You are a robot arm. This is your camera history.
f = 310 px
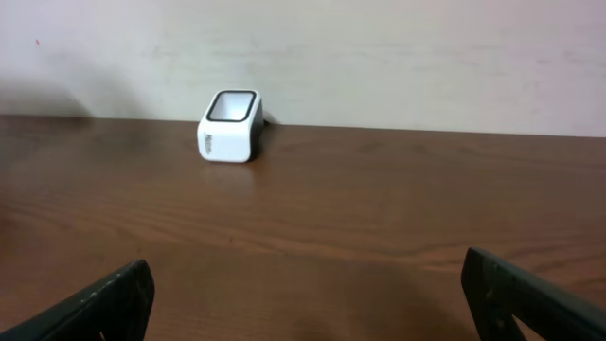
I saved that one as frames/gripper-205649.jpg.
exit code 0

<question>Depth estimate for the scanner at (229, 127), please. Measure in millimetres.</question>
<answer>476 millimetres</answer>
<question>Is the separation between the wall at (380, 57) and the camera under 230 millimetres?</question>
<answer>nope</answer>
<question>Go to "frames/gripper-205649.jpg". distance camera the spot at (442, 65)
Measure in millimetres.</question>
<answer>522 millimetres</answer>
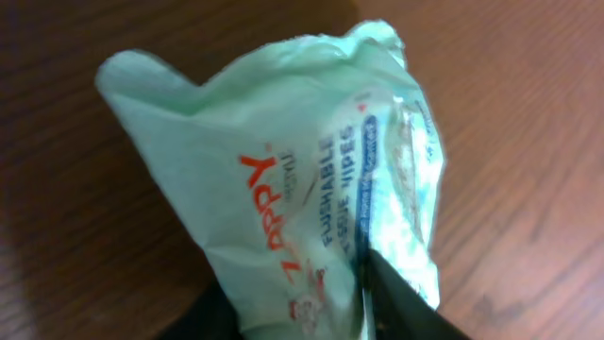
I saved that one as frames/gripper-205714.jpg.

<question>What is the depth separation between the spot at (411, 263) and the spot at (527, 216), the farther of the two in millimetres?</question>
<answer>71 millimetres</answer>
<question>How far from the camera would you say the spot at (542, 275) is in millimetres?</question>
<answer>177 millimetres</answer>
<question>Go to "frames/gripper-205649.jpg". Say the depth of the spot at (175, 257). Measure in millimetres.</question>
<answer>327 millimetres</answer>
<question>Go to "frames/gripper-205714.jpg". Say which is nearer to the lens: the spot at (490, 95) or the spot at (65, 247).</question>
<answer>the spot at (65, 247)</answer>
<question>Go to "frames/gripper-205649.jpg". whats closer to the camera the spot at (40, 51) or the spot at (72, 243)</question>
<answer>the spot at (72, 243)</answer>
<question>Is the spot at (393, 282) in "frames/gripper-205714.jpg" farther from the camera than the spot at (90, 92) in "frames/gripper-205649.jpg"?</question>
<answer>nope</answer>
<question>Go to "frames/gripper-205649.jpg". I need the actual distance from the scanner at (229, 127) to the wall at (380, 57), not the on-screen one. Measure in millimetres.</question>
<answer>286 millimetres</answer>
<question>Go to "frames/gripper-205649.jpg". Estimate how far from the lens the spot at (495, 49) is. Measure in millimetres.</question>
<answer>495 millimetres</answer>
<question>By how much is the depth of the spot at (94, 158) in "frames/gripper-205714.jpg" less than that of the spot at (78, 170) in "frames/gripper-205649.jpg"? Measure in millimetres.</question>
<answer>417 millimetres</answer>
